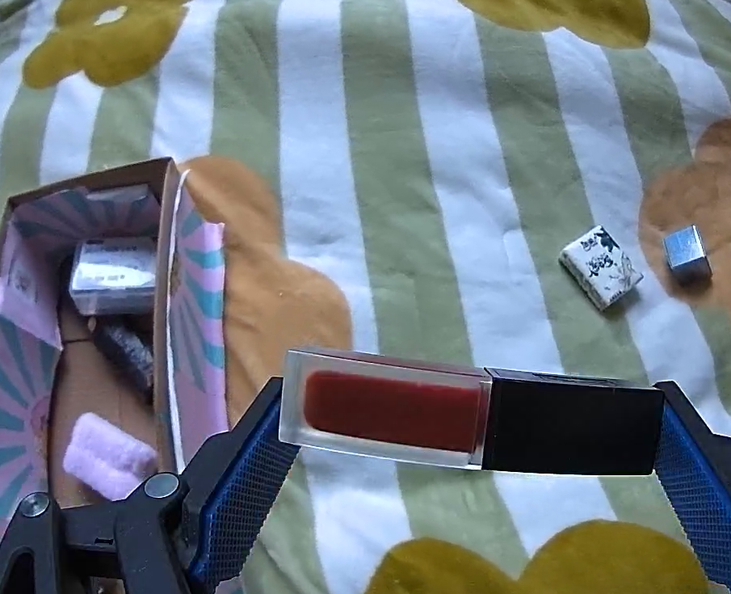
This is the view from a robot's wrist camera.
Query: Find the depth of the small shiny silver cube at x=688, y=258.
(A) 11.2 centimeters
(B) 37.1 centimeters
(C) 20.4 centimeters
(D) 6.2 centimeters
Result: (B)
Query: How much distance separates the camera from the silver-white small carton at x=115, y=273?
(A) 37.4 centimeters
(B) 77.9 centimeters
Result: (A)
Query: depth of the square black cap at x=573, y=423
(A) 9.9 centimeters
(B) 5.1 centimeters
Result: (A)
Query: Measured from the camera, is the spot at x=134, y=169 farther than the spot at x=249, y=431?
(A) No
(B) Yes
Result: (B)
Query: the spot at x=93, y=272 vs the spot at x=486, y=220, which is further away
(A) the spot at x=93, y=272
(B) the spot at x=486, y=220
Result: (B)
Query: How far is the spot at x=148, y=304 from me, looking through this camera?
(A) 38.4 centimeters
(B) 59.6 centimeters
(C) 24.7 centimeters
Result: (A)
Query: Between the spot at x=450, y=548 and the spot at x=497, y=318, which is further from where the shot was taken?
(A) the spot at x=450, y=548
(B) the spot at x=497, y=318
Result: (B)
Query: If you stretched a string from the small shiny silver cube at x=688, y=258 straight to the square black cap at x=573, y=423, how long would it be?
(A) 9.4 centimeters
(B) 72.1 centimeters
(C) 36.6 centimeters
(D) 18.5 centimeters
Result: (C)
